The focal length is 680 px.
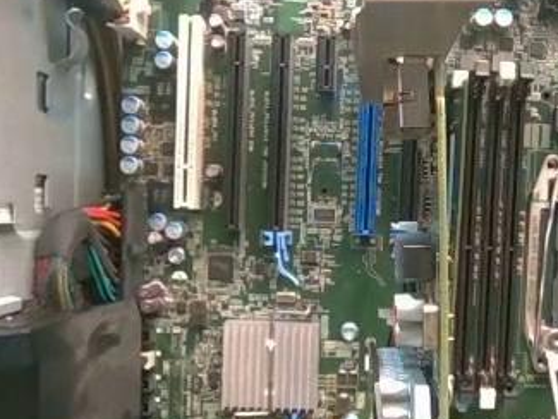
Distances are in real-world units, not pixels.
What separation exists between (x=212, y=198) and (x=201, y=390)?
91 mm

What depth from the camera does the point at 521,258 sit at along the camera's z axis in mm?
306

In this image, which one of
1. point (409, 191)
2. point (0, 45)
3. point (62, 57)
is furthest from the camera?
point (409, 191)

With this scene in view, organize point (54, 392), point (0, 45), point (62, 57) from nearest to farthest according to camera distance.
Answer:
point (54, 392), point (0, 45), point (62, 57)

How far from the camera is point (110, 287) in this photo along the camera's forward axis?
0.988 feet

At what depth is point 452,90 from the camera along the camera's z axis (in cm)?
29.8

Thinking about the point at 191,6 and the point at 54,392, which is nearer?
the point at 54,392

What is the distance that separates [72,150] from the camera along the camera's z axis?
0.298 m

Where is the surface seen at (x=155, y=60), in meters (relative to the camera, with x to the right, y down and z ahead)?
(-0.055, -0.067, 0.322)

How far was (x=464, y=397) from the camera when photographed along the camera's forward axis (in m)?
0.292

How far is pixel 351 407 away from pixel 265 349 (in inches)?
1.95

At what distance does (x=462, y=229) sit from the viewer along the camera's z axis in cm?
30.8

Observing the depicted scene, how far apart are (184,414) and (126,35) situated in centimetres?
17.7

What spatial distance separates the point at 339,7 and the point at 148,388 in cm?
19.8

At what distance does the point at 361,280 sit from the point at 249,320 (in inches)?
2.19

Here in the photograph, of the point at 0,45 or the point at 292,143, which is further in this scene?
the point at 292,143

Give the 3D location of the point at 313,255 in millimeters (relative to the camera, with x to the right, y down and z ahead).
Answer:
(17, 21, 317)

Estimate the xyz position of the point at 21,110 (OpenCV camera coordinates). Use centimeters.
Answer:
(-9.0, -3.5, 25.8)

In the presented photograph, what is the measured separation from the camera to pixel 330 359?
1.038ft

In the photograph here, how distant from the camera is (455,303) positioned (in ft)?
1.006

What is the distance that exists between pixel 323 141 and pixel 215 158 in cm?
5.1

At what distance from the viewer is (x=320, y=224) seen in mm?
318

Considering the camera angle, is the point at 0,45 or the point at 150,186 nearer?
the point at 0,45
